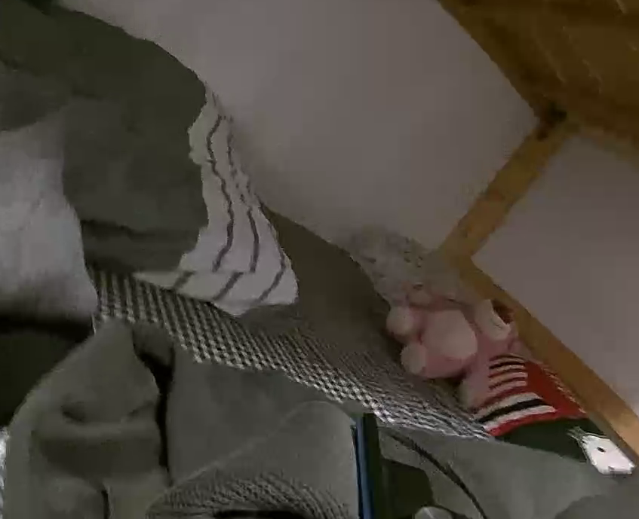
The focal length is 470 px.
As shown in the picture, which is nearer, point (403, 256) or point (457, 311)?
point (457, 311)

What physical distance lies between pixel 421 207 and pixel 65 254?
142.9 centimetres

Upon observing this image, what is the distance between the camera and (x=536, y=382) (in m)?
0.978

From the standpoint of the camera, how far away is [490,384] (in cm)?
94.9

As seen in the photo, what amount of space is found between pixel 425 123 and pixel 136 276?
3.813 feet

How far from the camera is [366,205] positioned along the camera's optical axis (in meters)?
1.492

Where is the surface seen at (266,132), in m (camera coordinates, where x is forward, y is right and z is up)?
(1.268, -0.148, 0.357)

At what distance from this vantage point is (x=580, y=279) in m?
1.244

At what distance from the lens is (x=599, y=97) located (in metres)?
1.147

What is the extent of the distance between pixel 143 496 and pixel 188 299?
0.337 m

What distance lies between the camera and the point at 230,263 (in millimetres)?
593

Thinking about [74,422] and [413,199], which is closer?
[74,422]

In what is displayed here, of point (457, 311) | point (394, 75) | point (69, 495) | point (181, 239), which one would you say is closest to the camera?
point (69, 495)

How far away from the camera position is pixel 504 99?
4.832ft

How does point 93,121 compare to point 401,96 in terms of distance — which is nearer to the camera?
point 93,121

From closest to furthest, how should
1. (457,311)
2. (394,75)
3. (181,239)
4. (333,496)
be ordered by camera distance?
(333,496), (181,239), (457,311), (394,75)

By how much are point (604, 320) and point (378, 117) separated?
88.6cm

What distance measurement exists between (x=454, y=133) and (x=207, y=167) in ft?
3.309

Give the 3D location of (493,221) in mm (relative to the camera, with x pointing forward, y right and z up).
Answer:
(1577, 612, 146)

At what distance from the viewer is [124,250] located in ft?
1.608

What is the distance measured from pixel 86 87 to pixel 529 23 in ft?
3.560

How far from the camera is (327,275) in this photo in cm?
111.2

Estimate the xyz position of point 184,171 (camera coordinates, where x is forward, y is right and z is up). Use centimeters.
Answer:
(63.6, -19.0, 12.8)
